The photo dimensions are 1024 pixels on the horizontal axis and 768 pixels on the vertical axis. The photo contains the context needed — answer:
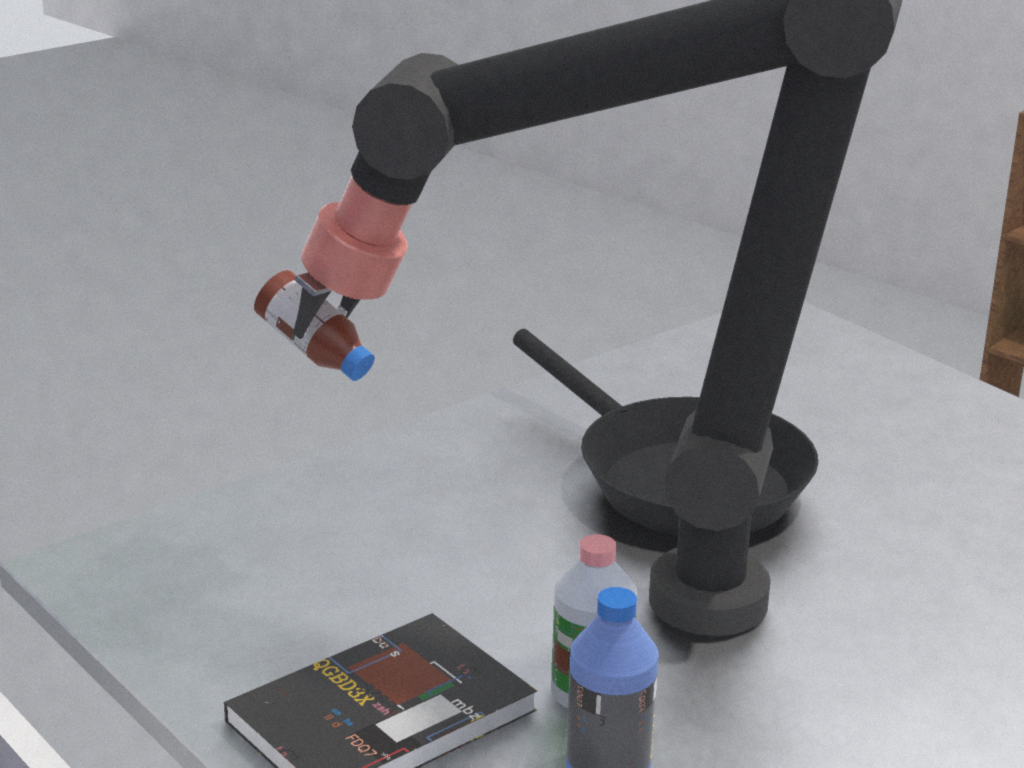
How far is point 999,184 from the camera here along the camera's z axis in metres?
4.173

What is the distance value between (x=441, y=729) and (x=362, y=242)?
42.3 cm

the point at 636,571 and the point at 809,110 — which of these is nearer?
the point at 809,110

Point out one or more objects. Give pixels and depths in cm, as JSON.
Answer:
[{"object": "bottle", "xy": [612, 688], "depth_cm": 141.1}]

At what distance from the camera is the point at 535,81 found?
4.906 ft

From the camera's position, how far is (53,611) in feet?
5.492

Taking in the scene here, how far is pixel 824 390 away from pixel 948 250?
7.663 ft

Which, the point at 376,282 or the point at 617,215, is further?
the point at 617,215

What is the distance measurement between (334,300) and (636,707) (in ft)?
9.734

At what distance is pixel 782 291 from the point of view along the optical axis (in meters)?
1.520

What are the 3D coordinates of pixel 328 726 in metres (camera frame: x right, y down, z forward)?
(-0.149, 0.277, 1.498)

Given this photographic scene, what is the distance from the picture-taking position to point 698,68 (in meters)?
1.456

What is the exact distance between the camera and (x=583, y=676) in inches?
55.86

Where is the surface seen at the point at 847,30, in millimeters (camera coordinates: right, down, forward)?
(254, -267, 1398)

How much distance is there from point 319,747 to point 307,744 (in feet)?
0.035

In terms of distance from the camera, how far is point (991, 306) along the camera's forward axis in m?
3.128

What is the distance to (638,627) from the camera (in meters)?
1.422

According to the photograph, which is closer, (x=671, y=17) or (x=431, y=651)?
(x=671, y=17)
